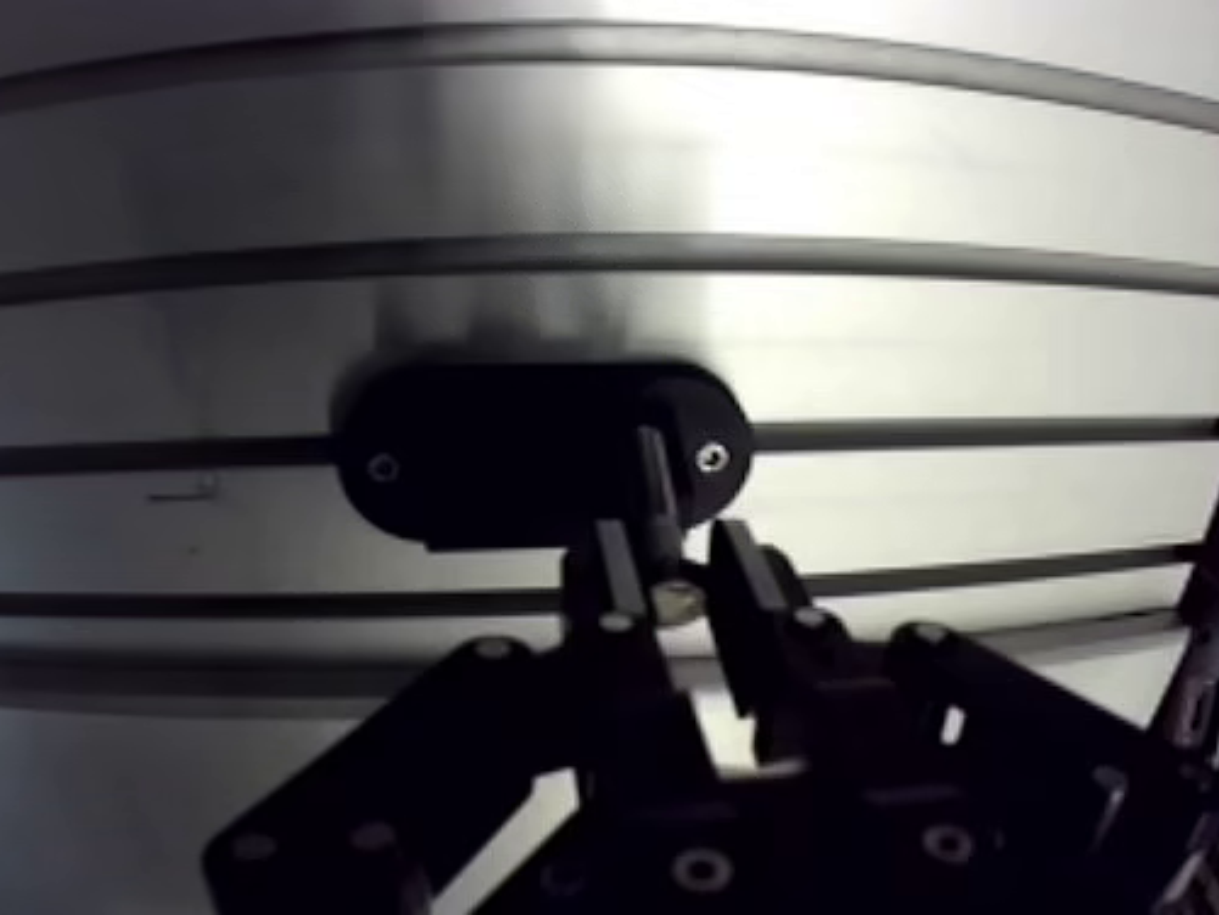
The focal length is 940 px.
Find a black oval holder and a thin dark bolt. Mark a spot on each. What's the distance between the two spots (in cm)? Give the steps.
Black oval holder: pixel (502, 451), depth ≈ 22.4 cm
Thin dark bolt: pixel (653, 483), depth ≈ 18.9 cm
Offset in the image plane ≈ 3.2 cm
Depth offset = 22.4 − 18.9 = 3.5 cm
Distance = √(offset in the image plane² + depth offset²) = √(3.2² + 3.5²) = 4.7 cm
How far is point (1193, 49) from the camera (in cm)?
18.6
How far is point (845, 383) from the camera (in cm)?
23.4
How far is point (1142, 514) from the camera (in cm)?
25.9
